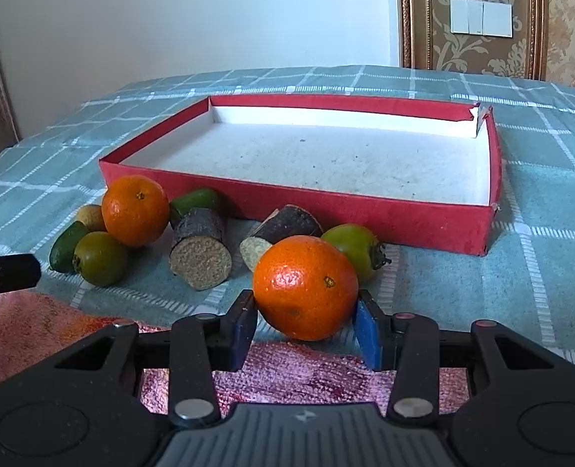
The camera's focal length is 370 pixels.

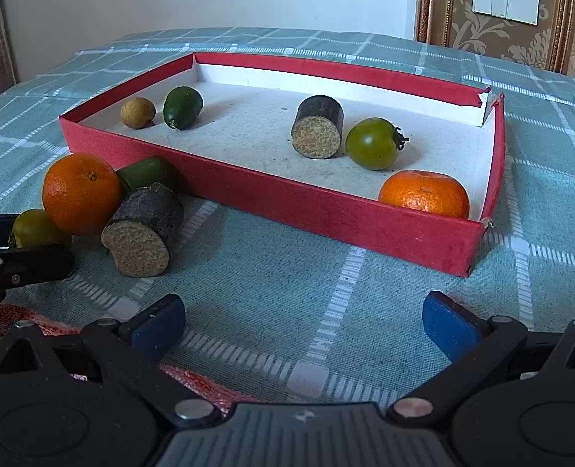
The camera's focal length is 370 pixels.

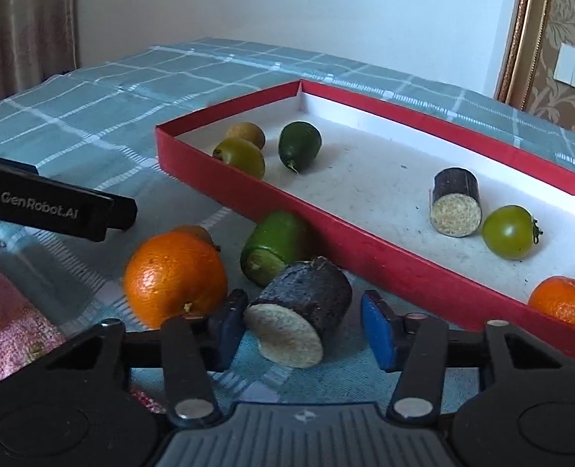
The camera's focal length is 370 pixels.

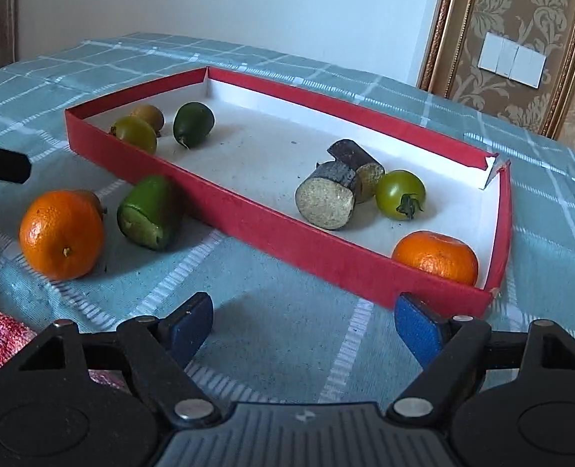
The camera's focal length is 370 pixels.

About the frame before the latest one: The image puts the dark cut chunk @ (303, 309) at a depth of 5.2 in.
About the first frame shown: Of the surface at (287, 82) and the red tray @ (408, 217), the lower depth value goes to the red tray @ (408, 217).
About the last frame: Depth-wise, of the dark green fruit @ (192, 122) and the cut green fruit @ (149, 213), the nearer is the cut green fruit.
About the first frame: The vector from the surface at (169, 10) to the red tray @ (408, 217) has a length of 36.4 in.
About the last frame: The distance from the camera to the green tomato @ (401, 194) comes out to 9.0 in.
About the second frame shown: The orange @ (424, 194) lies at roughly 6.4 in from the camera.
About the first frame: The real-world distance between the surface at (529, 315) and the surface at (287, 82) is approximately 20.8 in.
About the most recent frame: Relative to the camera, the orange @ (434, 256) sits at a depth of 6.6 in.
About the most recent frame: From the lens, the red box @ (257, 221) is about 7.4 in away.
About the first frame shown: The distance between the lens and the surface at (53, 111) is 38.7 in.
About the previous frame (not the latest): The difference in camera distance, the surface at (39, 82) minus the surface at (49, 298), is 28.7 in.
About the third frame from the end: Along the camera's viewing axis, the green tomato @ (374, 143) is 8.7 in out.
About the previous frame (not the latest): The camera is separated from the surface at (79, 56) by 39.3 in.
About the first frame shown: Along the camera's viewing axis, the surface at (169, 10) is 32.3 in out.
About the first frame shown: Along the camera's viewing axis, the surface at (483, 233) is 7.5 in out.
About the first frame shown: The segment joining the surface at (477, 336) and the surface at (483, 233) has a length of 5.1 in.
